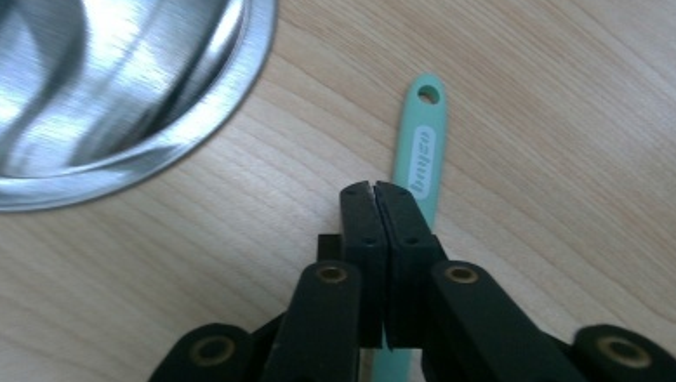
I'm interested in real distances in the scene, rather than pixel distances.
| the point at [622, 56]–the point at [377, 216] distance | 5 inches. |
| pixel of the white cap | Not in view. |
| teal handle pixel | [419, 155] |
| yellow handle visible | Nope. |
